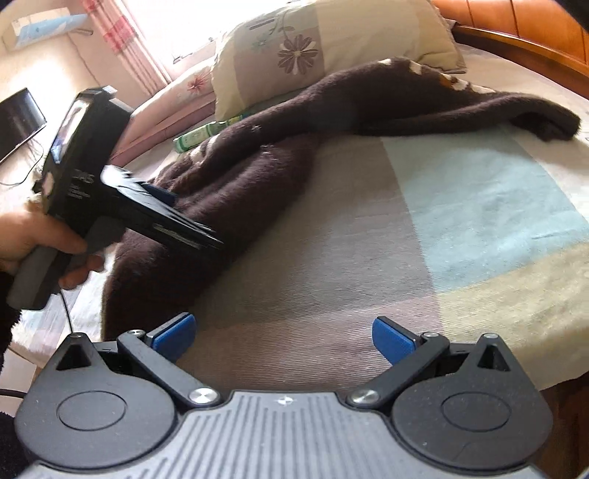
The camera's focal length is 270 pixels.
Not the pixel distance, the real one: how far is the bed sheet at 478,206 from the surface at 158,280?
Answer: 314 millimetres
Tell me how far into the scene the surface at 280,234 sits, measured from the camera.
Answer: 301 millimetres
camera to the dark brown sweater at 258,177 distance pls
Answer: 280 millimetres
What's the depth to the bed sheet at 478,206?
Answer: 214 millimetres
